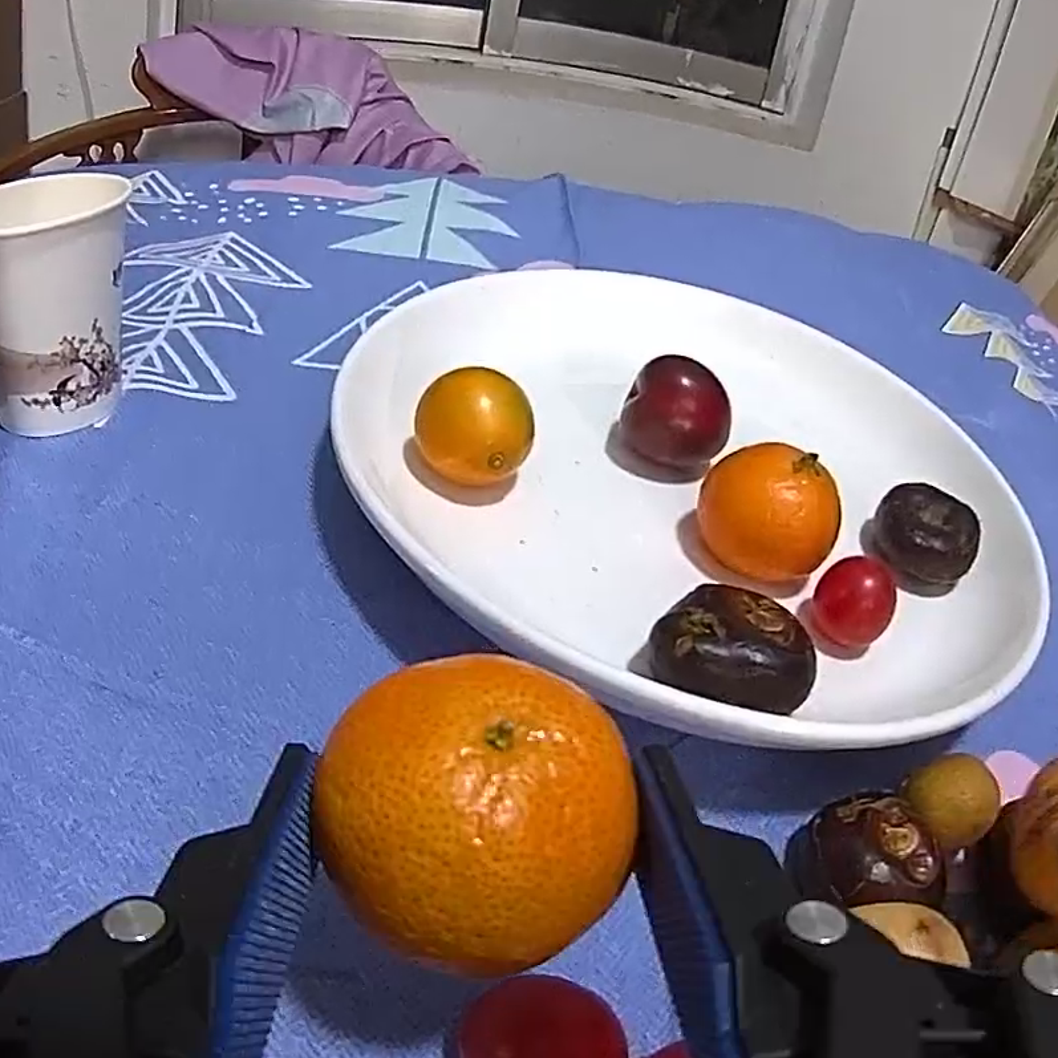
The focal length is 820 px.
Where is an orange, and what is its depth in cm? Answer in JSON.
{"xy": [473, 783], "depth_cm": 9.8}
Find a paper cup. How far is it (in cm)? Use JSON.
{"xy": [37, 244], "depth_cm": 21.9}
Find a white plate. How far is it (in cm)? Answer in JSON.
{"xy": [562, 568], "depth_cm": 24.5}
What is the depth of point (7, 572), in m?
0.221
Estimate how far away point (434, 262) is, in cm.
40.9
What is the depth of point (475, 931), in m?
0.096
